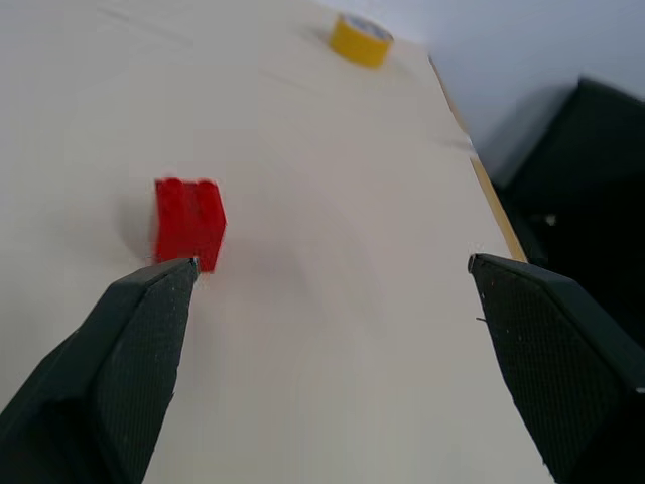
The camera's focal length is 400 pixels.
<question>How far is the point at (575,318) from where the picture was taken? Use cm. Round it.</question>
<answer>7 cm from the camera.</answer>
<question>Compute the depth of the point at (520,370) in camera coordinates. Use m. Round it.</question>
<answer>Roughly 0.08 m.</answer>
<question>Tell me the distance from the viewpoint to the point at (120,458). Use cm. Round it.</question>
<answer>Roughly 6 cm.</answer>
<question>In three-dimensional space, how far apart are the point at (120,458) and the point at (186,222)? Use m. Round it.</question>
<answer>Best guess: 0.13 m.</answer>
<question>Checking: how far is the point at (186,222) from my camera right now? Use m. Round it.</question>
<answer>Estimated at 0.18 m.</answer>
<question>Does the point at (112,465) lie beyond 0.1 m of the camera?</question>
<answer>Nope</answer>
